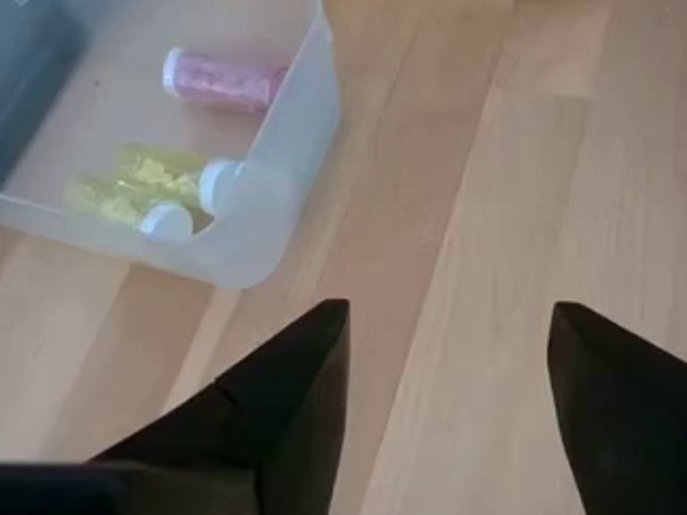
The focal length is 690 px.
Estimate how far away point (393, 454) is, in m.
0.26
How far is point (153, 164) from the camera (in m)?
0.34
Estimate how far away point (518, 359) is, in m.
0.27
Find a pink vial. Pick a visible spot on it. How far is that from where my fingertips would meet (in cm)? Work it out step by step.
Where the fingertips would meet: at (453, 339), depth ≈ 11.0 cm
Pink vial: at (225, 81), depth ≈ 34.2 cm
Forward = object depth − fingertip depth = 34.2 − 11.0 = 23.2 cm
Right of the fingertips ≈ -9.2 cm
Down from the fingertips ≈ -8.8 cm
Distance = √(forward² + right² + down²) = √(23.2² + (-9.2)² + (-8.8)²) = 26.5 cm
